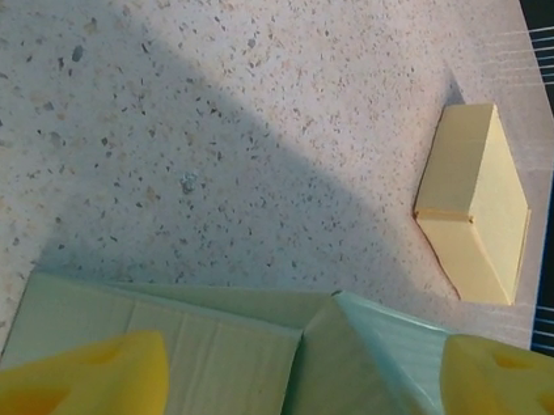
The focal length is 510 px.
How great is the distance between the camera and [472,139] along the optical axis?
372 mm

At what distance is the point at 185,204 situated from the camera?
202 millimetres

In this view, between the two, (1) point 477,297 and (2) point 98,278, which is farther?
(1) point 477,297

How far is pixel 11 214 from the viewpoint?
0.151 meters

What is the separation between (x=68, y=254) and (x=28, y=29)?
2.77 inches

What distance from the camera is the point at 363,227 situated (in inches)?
12.36

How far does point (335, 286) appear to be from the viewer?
0.964 ft

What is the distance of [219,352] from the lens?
0.404 feet

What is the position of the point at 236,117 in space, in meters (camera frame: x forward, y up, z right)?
(0.221, 0.039, -0.018)

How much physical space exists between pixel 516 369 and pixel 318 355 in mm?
45

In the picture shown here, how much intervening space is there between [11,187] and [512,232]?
1.287 feet

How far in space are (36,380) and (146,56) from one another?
13.4 cm

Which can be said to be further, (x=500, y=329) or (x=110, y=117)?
(x=500, y=329)

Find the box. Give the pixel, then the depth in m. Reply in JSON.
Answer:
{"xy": [204, 363], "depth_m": 0.124}

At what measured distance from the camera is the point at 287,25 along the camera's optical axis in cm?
24.4

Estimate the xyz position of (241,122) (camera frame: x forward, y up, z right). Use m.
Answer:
(0.224, 0.038, -0.015)

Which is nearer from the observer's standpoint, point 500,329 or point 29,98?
point 29,98

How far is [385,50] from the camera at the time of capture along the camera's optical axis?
1.060ft
